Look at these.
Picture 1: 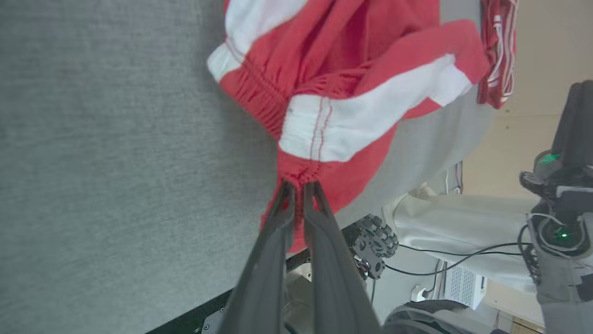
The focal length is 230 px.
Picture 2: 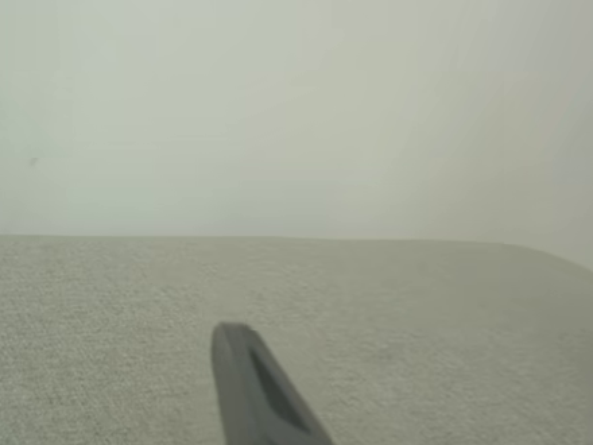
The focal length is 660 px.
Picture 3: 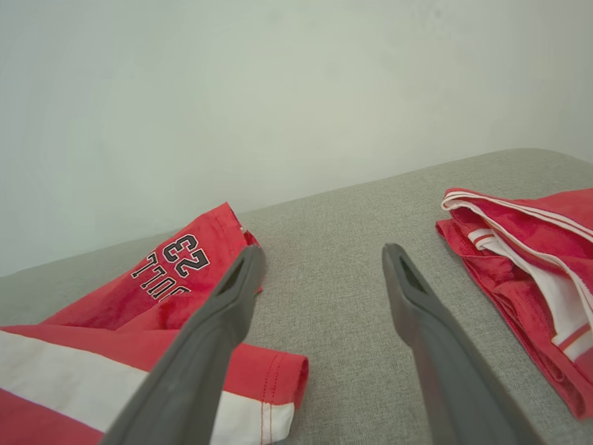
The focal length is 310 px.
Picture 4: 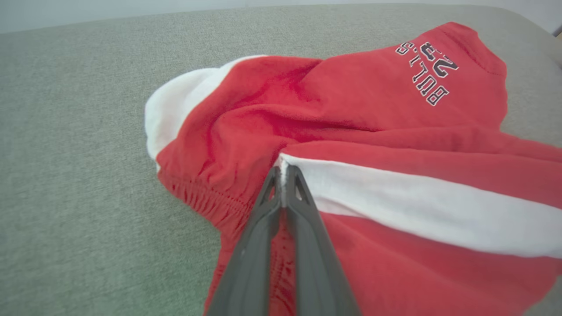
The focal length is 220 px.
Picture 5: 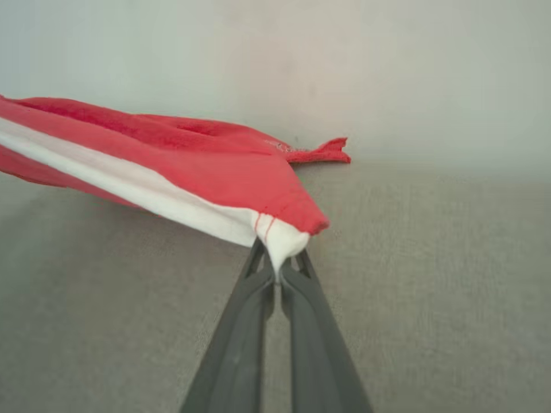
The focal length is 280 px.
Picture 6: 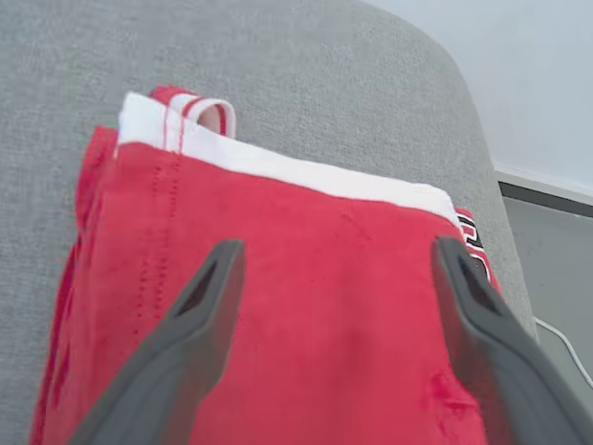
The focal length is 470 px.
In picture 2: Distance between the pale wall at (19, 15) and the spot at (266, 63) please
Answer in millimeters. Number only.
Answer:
223
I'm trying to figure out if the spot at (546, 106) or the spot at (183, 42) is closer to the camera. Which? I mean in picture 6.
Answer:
spot at (183, 42)
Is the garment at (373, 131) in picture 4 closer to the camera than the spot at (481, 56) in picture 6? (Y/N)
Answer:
Y
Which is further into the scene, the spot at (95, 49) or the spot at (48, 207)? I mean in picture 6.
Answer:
spot at (95, 49)
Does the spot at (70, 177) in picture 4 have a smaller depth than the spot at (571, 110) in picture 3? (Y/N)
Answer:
Y
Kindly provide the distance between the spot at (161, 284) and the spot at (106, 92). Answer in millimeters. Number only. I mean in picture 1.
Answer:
108
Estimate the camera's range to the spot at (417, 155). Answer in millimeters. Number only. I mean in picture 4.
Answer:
124
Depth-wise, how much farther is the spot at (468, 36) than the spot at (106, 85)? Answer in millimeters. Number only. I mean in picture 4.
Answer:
48
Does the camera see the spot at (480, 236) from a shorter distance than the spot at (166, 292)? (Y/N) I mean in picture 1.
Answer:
N
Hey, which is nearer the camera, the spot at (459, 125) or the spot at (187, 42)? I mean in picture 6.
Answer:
spot at (187, 42)
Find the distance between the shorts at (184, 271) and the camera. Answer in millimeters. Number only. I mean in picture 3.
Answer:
285
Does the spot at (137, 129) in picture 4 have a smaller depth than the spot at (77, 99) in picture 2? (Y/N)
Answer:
Y
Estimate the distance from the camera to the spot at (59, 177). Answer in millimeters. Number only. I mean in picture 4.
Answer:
117
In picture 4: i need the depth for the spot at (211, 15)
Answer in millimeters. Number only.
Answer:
231
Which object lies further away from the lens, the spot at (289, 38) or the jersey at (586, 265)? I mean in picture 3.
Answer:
spot at (289, 38)
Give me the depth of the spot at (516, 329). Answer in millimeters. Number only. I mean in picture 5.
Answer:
171
